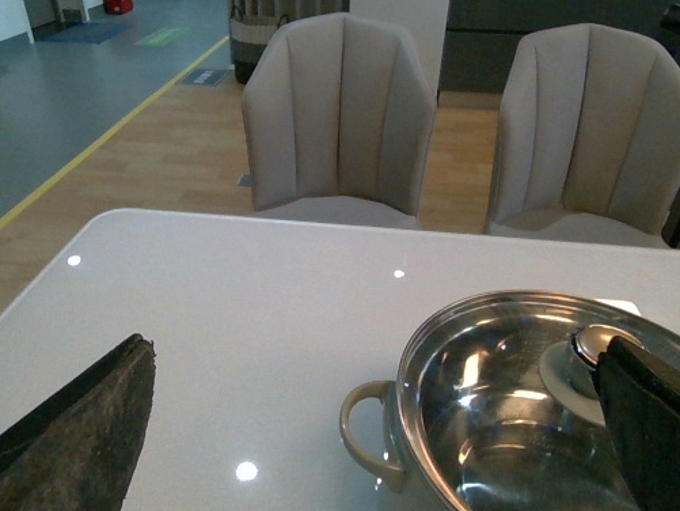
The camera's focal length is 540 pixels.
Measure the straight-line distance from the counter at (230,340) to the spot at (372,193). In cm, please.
96.8 cm
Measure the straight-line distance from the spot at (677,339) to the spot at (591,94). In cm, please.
109.7 cm
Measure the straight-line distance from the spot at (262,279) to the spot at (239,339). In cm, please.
11.9 cm
